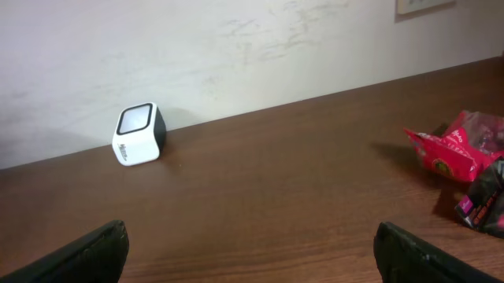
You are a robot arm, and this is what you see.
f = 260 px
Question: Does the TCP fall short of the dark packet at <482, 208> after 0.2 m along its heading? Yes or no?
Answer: no

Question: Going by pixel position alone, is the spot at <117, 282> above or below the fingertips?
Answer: The spot at <117, 282> appears below the fingertips in the picture.

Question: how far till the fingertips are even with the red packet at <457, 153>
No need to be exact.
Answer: Still 0.17 m.

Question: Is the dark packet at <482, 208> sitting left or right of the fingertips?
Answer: Looks like right.

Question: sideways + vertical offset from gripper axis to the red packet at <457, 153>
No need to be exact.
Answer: The sideways and vertical offset from the gripper's axis to the red packet at <457, 153> is 0.22 m right and 0.05 m down.

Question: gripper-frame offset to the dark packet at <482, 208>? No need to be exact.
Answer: It's 0.23 m right, 0.09 m down and 0.13 m forward.

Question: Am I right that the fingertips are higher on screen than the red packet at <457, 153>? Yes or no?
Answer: No.

